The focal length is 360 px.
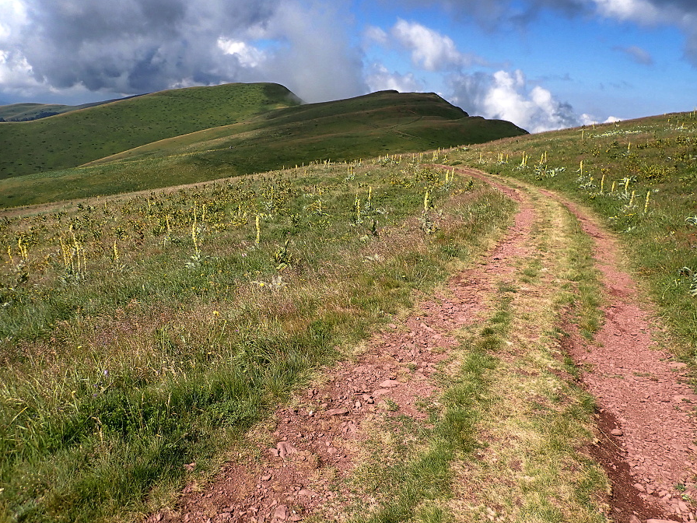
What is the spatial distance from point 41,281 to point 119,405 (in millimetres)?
10843

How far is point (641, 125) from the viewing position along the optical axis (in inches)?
1776

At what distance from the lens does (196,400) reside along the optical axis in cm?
499

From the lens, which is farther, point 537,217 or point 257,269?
point 537,217

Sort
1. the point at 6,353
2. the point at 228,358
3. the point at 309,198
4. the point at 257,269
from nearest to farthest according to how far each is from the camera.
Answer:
the point at 228,358
the point at 6,353
the point at 257,269
the point at 309,198

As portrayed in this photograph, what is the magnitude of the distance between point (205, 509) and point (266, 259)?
28.6 feet

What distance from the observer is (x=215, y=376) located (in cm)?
533

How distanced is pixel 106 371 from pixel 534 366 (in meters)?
6.53

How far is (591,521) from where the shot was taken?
3.48 metres

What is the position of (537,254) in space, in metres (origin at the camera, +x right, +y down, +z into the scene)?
(5.70, -0.20, 10.88)

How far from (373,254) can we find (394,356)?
479 centimetres

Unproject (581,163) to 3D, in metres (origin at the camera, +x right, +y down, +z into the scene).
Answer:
(15.51, -6.50, 23.98)

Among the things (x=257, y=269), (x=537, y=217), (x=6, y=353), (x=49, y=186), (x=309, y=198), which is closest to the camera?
(x=6, y=353)

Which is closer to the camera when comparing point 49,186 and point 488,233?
point 488,233

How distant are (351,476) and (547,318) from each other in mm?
5260

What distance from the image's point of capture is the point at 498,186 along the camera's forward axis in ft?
78.3

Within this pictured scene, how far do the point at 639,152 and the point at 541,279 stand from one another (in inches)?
1030

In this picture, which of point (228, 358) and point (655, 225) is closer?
point (228, 358)

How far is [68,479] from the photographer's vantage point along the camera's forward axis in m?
3.59

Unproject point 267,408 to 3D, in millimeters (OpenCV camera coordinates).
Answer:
(-1134, 2046, 5011)

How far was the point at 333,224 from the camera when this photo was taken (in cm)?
1655

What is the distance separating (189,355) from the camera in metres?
6.11

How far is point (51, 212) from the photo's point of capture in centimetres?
3503
